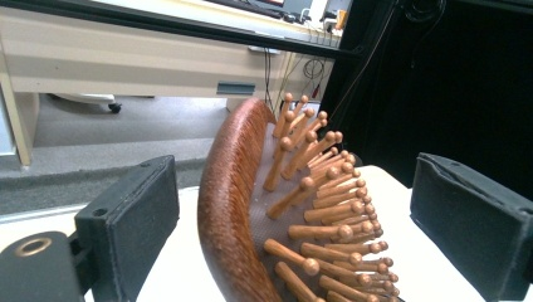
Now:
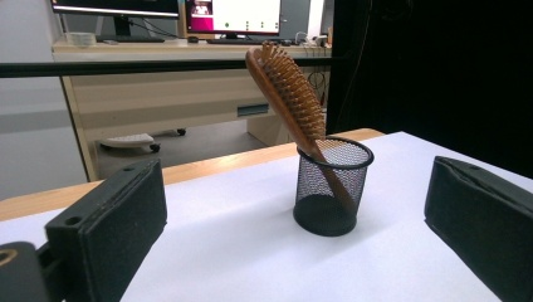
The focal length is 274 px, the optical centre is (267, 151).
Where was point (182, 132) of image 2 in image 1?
[150, 97]
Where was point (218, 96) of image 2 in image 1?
[197, 65]
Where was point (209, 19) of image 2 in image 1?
out of view
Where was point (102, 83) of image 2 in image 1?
[42, 19]
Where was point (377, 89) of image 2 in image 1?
[379, 96]
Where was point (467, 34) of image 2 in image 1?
[498, 59]
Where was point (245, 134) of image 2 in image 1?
[223, 109]
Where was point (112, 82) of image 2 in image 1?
[57, 21]
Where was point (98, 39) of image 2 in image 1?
out of view
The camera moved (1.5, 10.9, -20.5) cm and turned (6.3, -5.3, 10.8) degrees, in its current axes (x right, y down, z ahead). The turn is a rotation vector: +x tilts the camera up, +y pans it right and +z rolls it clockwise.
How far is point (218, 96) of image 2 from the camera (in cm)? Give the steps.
Same point in image 1: (197, 65)
Lens distortion: small
Corrected for the turn = (197, 65) rotated by (-6.3, 5.3, -10.8) degrees = (213, 110)
Shift in y = 110 - 96 = 14 px
Pixels from centre = 110 - 151 = -41 px
Depth = (focal length * move down - pixels from centre * move ahead) / shift = (274 * 10.9 - (-41) * (-20.5)) / 14 = (2986.6 - 840.5) / 14 = 2146.1 / 14 = 153.3 cm
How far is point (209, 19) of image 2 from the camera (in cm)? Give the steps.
Same point in image 1: out of view, so can't triangulate
Depth by eye: about 163.6 cm
